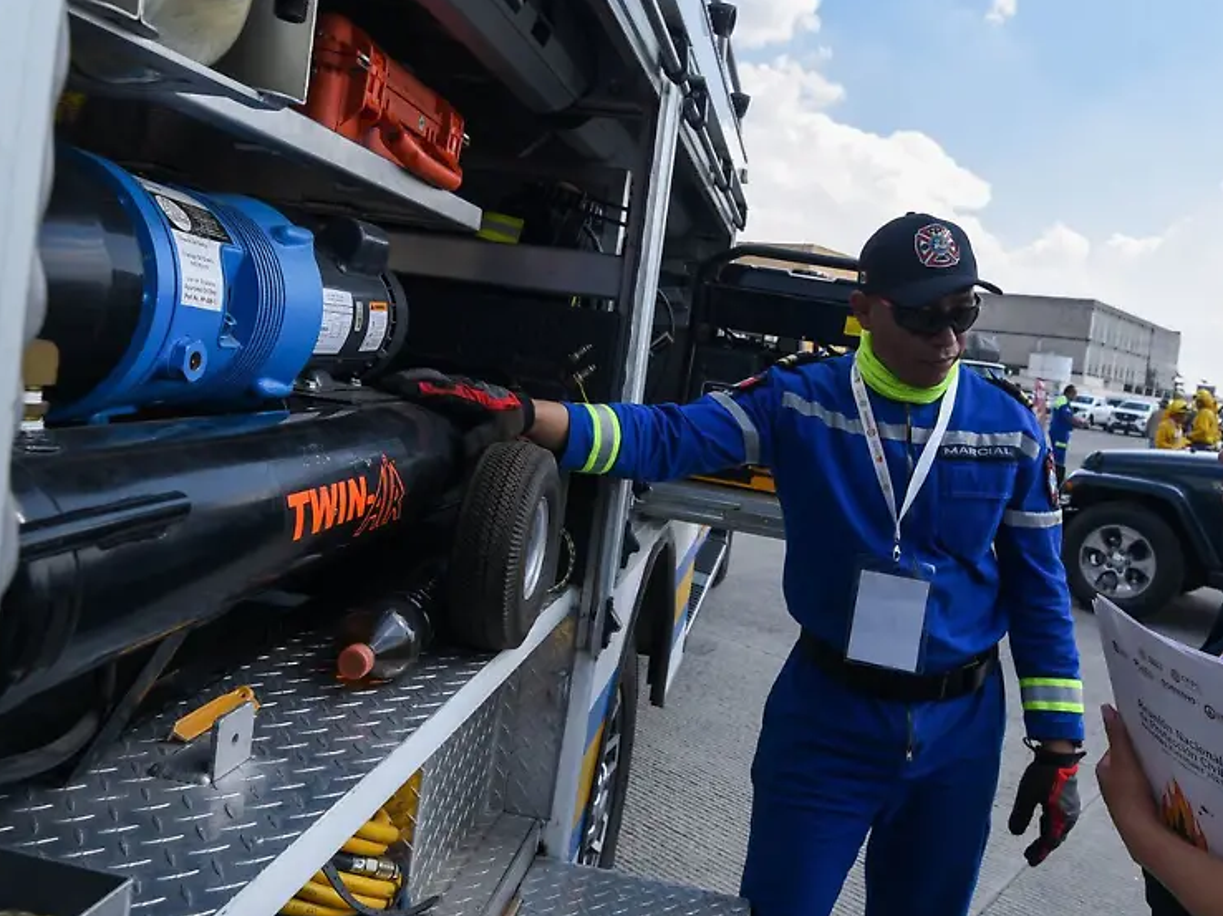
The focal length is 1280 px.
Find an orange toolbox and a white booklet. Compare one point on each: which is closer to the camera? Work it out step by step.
Orange toolbox: at (381, 105), depth ≈ 175.4 cm
White booklet: at (1197, 736), depth ≈ 144.1 cm
Comparison: 144.1 < 175.4
Closer: white booklet
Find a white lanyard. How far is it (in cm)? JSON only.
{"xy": [884, 462], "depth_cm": 227.6}
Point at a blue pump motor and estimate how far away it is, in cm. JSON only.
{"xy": [171, 295], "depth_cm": 130.4}
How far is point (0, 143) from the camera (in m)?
0.71
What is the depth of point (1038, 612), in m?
2.36
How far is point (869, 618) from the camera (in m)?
2.23
